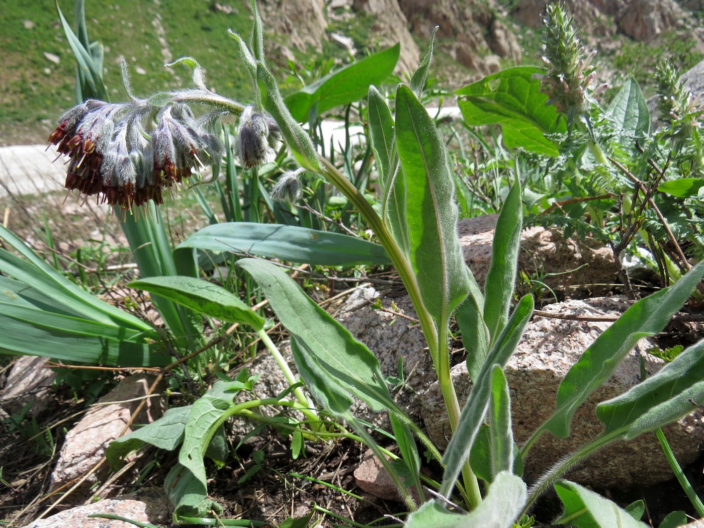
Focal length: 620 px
What's the z-distance of the spot at pixel (572, 338) from the camera?
(A) 655 millimeters (B) 335 millimeters
(B) 335 millimeters

Guess how far the boulder @ (542, 257) is from the lens.
(A) 246 millimeters (B) 146 millimeters (C) 697 millimeters (D) 414 millimeters
(D) 414 millimeters

Is the green lance-shaped leaf @ (429, 209) further away from the camera than the iris-like leaf @ (286, 243)?
(A) Yes (B) No
(B) No

What's farther from the viewpoint: the spot at pixel (251, 237) or the spot at pixel (111, 118)?
(A) the spot at pixel (251, 237) (B) the spot at pixel (111, 118)
(A) the spot at pixel (251, 237)

Compute the depth of the spot at pixel (277, 452) in camera coordinates.
(A) 207 millimeters (B) 385 millimeters
(B) 385 millimeters

